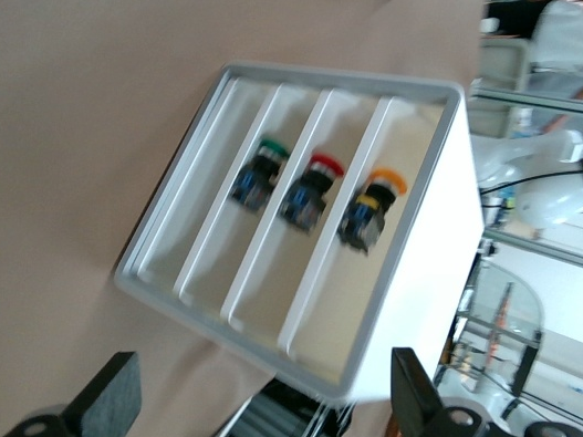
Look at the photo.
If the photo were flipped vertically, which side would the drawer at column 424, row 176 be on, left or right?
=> right
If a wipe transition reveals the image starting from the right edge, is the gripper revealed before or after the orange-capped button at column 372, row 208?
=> after
